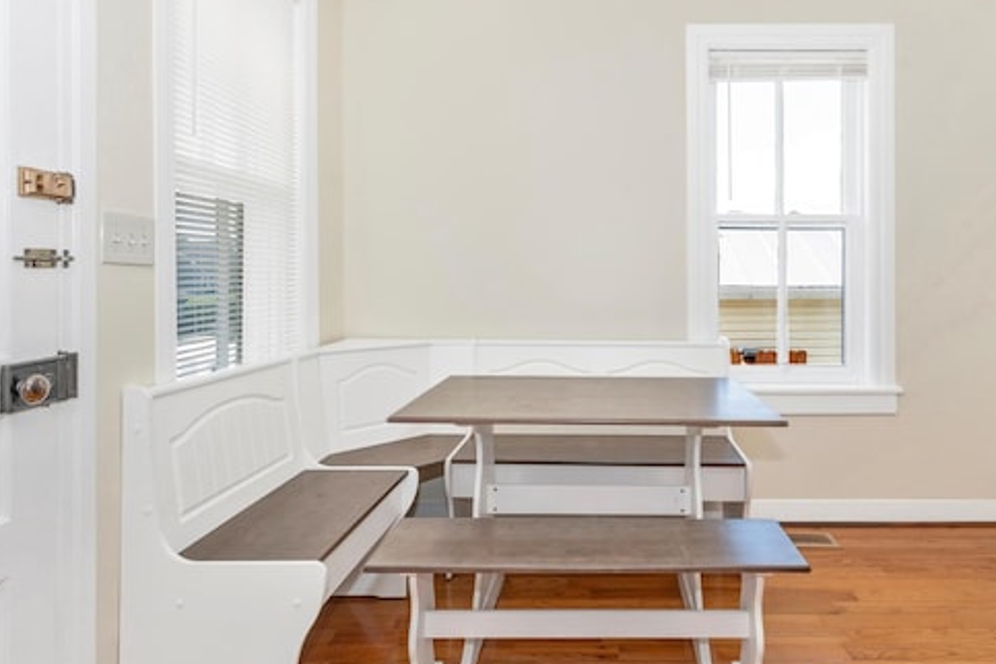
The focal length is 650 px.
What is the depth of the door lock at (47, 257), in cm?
139.9
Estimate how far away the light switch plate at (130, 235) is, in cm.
164.6
